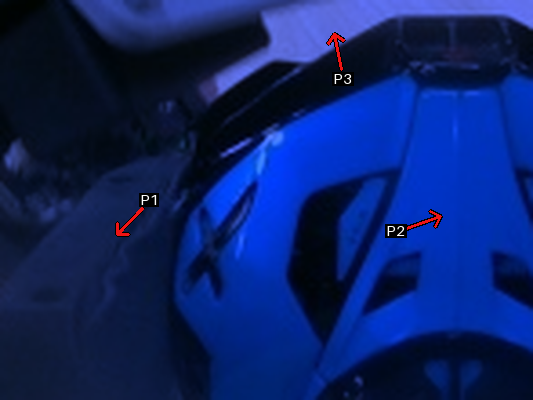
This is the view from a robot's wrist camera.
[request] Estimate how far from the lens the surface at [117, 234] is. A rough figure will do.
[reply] 8 centimeters.
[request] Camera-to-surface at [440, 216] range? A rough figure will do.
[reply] 7 centimeters.
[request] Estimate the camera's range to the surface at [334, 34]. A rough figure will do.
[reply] 34 centimeters.
